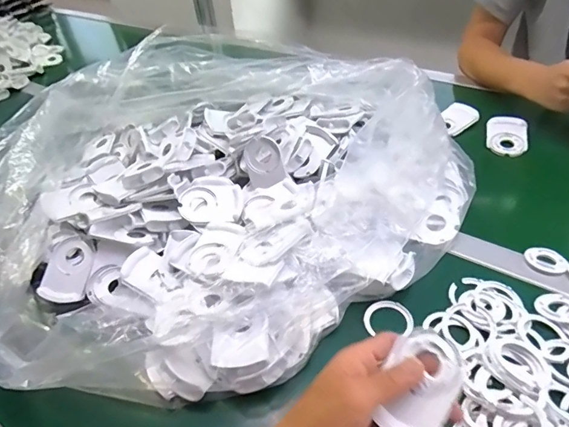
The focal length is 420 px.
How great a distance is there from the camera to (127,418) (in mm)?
431

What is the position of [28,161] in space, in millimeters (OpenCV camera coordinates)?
(-366, -75, 590)

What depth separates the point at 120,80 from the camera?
2.421 ft

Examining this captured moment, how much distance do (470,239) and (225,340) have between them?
33.8cm

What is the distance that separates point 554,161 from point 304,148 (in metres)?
0.52

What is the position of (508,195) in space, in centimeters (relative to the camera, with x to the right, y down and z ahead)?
(44.1, -3.6, 84.3)

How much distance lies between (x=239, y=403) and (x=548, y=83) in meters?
0.63

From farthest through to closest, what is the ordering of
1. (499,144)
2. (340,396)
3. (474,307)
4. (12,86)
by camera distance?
(12,86), (499,144), (474,307), (340,396)

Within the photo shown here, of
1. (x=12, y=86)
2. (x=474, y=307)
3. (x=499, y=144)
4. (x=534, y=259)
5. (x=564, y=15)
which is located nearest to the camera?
(x=474, y=307)

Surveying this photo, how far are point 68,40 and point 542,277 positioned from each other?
2.02 meters

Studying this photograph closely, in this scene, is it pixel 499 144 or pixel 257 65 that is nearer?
pixel 499 144

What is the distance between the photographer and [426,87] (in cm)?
61.1

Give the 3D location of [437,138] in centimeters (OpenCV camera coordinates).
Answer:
(19.7, -9.7, 54.9)

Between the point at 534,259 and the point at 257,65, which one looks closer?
the point at 534,259

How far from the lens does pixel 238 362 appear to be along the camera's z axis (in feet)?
1.30

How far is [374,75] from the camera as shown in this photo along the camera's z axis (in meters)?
0.67

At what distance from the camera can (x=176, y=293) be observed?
0.48 metres

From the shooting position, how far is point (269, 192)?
1.866ft

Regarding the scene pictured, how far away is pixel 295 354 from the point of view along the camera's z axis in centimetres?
42.7

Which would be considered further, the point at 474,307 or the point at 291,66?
the point at 291,66

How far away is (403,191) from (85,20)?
1.73 metres

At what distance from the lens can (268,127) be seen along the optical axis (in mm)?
616

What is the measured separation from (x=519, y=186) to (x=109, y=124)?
79.2 cm
